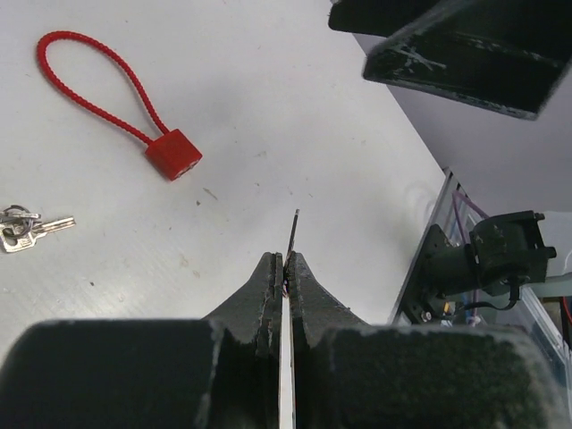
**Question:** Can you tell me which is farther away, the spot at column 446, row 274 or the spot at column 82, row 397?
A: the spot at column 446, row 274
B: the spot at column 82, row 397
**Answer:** A

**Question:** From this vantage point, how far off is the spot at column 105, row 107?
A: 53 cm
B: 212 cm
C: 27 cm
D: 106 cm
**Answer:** C

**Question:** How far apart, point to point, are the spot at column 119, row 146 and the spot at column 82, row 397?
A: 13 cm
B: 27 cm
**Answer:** B

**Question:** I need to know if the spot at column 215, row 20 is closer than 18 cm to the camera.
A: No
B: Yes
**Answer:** A

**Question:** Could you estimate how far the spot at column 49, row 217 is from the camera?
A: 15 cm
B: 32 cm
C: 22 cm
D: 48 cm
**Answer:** C

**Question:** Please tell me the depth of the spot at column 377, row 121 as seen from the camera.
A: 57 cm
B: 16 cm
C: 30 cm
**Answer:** A

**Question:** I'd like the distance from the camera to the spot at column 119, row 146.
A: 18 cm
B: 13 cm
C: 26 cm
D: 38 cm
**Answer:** C

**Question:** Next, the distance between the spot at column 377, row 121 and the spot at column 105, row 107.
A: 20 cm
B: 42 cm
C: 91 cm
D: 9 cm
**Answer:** B

